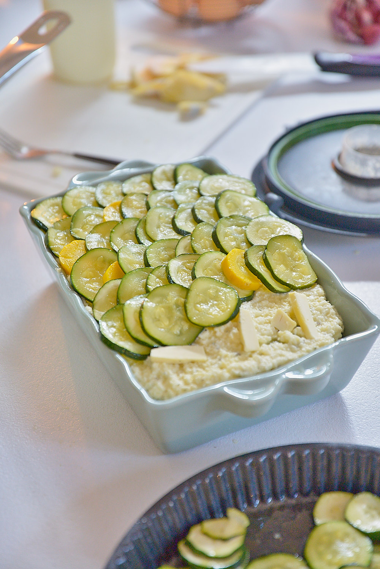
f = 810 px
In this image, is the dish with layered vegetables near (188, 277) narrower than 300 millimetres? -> Yes.
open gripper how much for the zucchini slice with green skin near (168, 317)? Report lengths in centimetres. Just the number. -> 5
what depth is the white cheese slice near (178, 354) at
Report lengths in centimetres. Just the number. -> 62
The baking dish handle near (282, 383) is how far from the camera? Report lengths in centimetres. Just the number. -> 59
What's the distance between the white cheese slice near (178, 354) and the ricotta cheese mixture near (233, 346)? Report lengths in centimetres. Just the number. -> 5
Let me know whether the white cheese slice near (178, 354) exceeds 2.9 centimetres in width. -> No.
